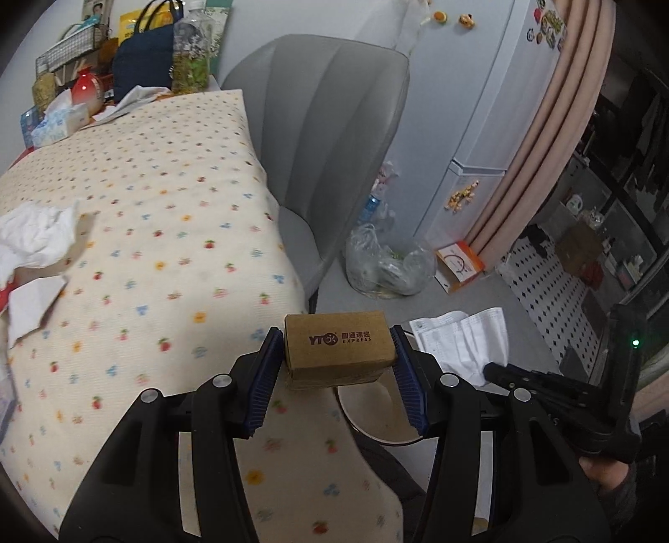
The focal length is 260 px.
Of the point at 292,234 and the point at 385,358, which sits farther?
the point at 292,234

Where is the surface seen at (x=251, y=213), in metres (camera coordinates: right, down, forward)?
(-0.064, -0.042, 0.190)

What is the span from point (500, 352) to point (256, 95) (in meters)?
0.70

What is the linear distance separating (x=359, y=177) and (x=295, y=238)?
22.5 cm

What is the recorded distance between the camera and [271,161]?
62.1cm

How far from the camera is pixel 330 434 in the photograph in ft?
0.35

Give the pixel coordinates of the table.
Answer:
[167, 233]

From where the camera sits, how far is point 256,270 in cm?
15.7

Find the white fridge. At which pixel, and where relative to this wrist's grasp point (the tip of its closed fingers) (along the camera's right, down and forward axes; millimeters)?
(501,104), offset (562, -583, 467)

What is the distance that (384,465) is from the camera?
0.812ft

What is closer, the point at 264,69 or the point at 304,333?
the point at 304,333

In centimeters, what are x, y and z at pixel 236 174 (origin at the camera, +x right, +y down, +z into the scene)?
(-9.1, -8.7, 21.9)

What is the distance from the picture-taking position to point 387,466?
0.25 metres

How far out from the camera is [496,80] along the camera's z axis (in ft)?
1.73

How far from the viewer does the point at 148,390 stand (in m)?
0.06

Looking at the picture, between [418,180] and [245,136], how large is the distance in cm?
85.2

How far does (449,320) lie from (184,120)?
45.0 cm

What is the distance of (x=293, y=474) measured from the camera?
0.288 ft

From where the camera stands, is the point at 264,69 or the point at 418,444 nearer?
the point at 264,69

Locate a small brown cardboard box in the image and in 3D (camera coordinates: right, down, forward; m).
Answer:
[338, 348], at (0.002, 0.032, 0.099)

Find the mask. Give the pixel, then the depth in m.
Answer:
(460, 338), 0.226 m
